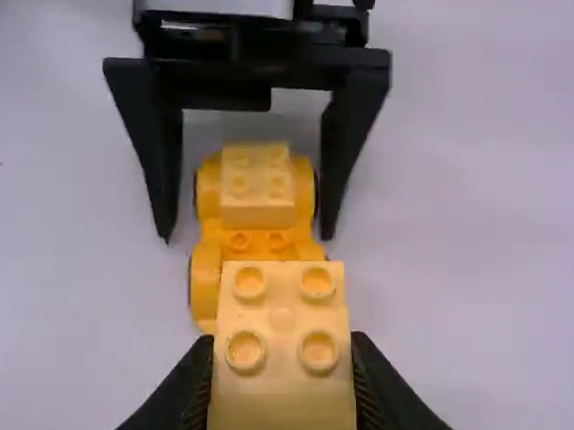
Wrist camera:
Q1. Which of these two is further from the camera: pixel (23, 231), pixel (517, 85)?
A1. pixel (517, 85)

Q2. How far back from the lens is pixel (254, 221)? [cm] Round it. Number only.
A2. 17

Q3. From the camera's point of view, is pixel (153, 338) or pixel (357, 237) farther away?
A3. pixel (357, 237)

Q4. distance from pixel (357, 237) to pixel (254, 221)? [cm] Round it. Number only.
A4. 6

